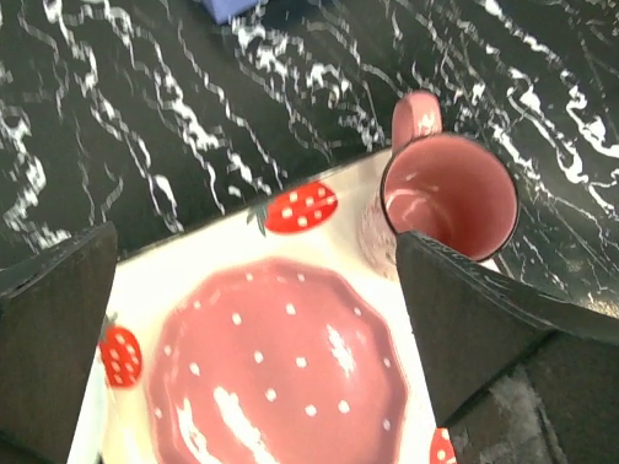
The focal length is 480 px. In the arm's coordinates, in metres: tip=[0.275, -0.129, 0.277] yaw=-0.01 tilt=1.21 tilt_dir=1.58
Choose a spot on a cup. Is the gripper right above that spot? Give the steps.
Cup: pixel (447, 189)
Spot straight below the gripper: (279, 305)
Gap right in the image ≈ 0.132 m
Gap up in the image ≈ 0.083 m
Image right, in the arm's axes = (cos(yaw), sin(yaw)) = (cos(-0.01), sin(-0.01)) = (1.000, -0.010)
Image up, in the arm's axes = (-sin(yaw), cos(yaw)) = (0.010, 1.000)
Move = gap right * image right + gap up * image up = 0.132 * (1.000, -0.010) + 0.083 * (0.010, 1.000) = (0.133, 0.082) m
New position = tip + move = (0.275, -0.129) + (0.133, 0.082) = (0.408, -0.047) m
Length of the move = sqrt(0.133^2 + 0.082^2) = 0.156 m
Lined up (within 0.02 m)? 0.156 >= 0.02, so no
